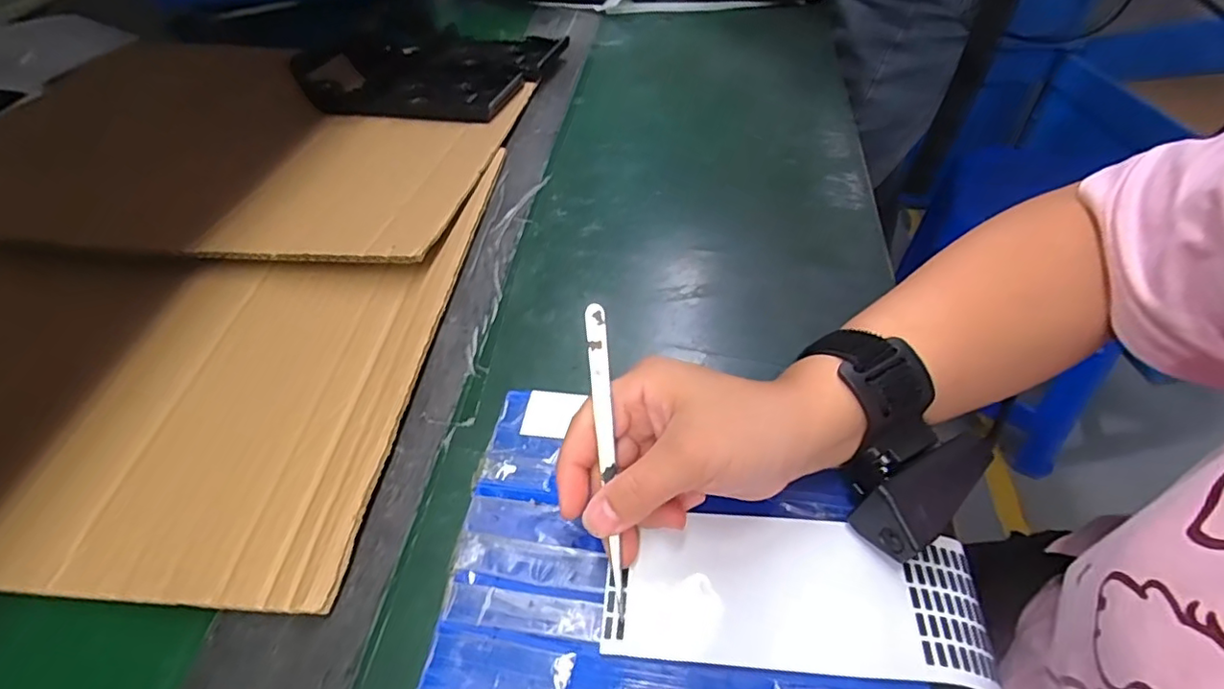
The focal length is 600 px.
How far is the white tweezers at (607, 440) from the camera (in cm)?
25.9
